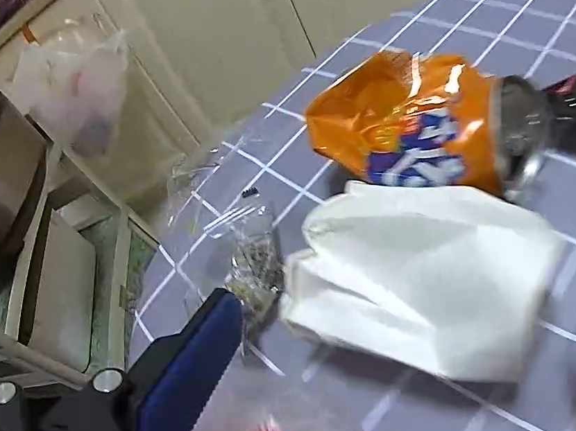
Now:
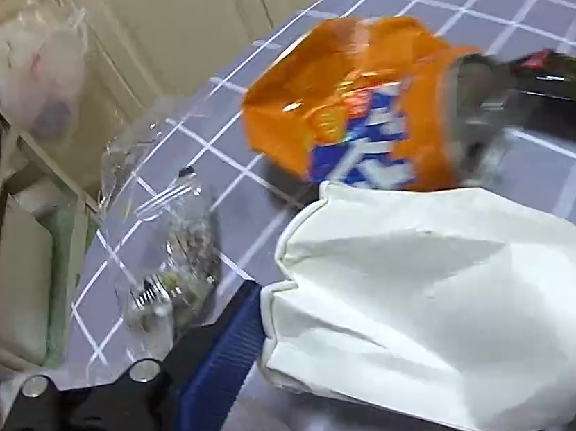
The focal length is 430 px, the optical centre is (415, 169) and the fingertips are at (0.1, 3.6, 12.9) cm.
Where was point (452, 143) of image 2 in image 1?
[497, 155]
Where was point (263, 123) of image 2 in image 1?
[324, 132]
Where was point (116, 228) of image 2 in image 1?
[183, 244]
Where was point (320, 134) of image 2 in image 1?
[376, 144]
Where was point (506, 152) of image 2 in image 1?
[543, 168]
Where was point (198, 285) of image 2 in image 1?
[264, 295]
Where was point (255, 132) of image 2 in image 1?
[318, 139]
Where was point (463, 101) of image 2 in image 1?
[506, 119]
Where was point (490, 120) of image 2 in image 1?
[530, 135]
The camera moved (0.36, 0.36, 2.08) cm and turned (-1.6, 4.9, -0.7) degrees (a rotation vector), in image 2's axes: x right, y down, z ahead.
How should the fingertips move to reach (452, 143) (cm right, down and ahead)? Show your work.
In image 1: (497, 155)
Lens distortion: small
Without the rotation = (497, 155) rotated by (1.6, -4.9, 0.7) degrees = (460, 144)
Parallax in x = 460 − 452 = 8 px, too small to triangulate
Estimated depth ≈ 13.4 cm
Right of the camera = (x − centre x) × depth / focal length = (452 − 415) × 13.4 / 430 = 1.2 cm
Down from the camera = (y − centre y) × depth / focal length = (143 − 169) × 13.4 / 430 = -0.8 cm
Offset = (right, down, depth) − fingertips = (1.2, -0.8, 13.4) − (0.1, 3.6, 12.9) = (1.1, -4.4, 0.5) cm
Between the fingers? no
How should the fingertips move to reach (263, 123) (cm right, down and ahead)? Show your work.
In image 1: (324, 132)
Lens distortion: too large to triangulate
Estimated depth ≈ 16.1 cm
Right of the camera ≈ -6.0 cm
Down from the camera ≈ -1.8 cm
Offset = (right, down, depth) − fingertips = (-6.0, -1.8, 16.1) − (0.1, 3.6, 12.9) = (-6.1, -5.4, 3.2) cm
Between the fingers? no
